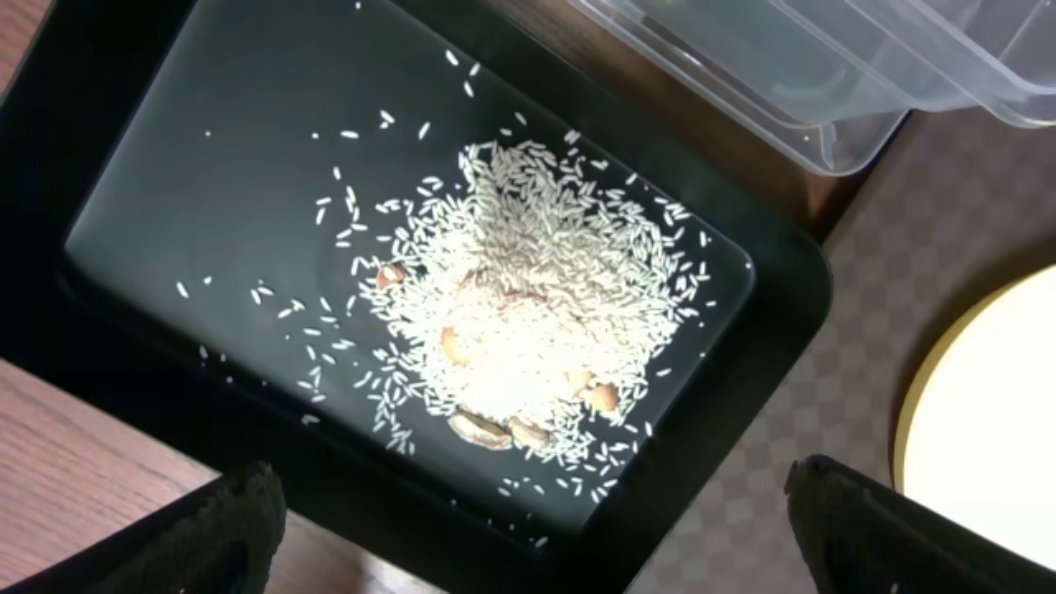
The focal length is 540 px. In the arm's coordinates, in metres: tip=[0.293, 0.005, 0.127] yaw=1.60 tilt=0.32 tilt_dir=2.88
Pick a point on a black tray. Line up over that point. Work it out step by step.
Black tray: pixel (200, 212)
Spot straight below the gripper: (500, 333)
Error right in the picture ≈ -0.119 m
Error up in the picture ≈ 0.048 m
Picture right, in the arm's axes = (cos(yaw), sin(yaw)) = (cos(1.60), sin(1.60)) = (-0.029, 1.000)
Picture up, in the arm's axes = (-sin(yaw), cos(yaw)) = (-1.000, -0.029)
Move = error right × picture right + error up × picture up = -0.119 × (-0.029, 1.000) + 0.048 × (-1.000, -0.029) = (-0.045, -0.120) m
Goal = tip + move = (0.293, 0.005) + (-0.045, -0.120) = (0.248, -0.115) m
Length of the move = √((-0.045)² + (-0.120)²) = 0.128 m
Already lined up (within 0.02 m)? 0.128 ≥ 0.02, so no
